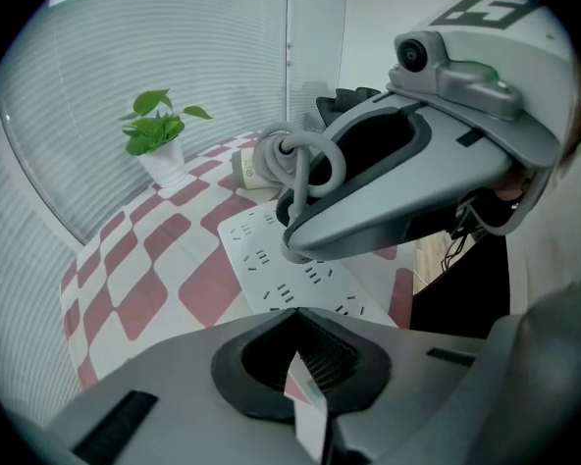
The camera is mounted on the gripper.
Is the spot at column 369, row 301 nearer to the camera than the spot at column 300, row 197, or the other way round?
It's the spot at column 300, row 197.
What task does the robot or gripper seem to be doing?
Handling a power strip's coiled cord
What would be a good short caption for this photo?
Grippers above a checkered table with a potted plant
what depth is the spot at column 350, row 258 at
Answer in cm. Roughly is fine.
Looks like 17 cm.
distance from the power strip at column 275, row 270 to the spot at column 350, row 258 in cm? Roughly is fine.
Around 10 cm, point to point.
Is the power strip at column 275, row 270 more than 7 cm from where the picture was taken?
Yes
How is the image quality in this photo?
The picture is somewhat soft and hazy, with a wide-angle distortion and dark corners.
